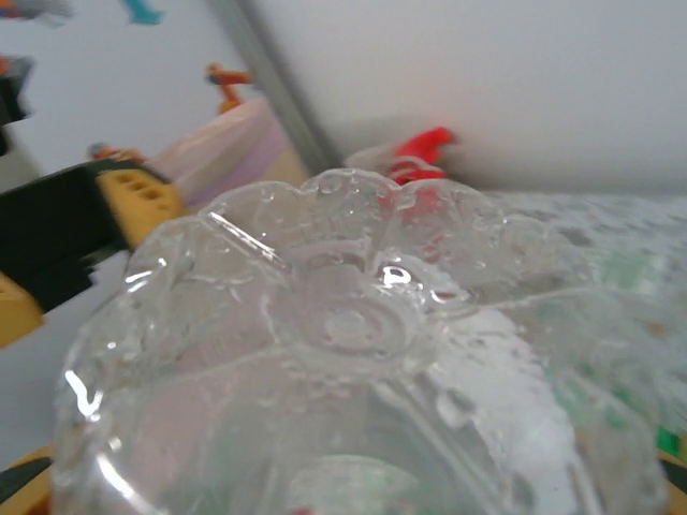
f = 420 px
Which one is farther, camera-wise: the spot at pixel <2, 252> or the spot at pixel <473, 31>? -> The spot at pixel <473, 31>
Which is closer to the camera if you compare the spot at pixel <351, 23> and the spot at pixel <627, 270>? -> The spot at pixel <627, 270>
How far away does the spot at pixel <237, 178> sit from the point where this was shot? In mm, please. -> 489 millimetres
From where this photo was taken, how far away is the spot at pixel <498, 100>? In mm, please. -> 640 millimetres
